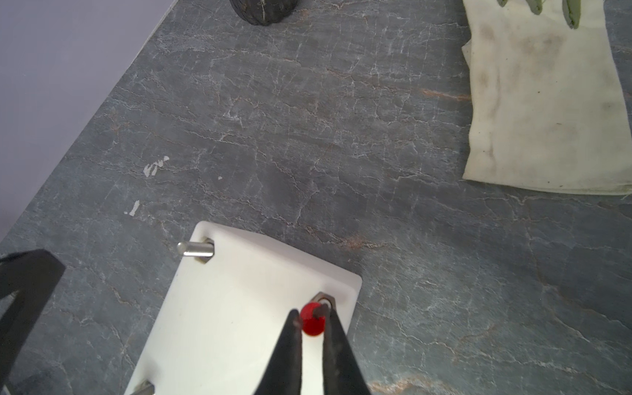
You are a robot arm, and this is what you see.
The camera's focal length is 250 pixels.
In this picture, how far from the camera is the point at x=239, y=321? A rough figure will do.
0.14 metres.
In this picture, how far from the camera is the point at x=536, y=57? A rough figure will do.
0.23 metres.
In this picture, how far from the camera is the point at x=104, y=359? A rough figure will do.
0.27 metres.
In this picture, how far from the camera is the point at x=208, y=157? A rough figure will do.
0.30 metres.
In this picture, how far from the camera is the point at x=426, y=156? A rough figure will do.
0.25 metres.
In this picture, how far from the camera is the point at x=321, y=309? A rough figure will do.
0.10 metres.
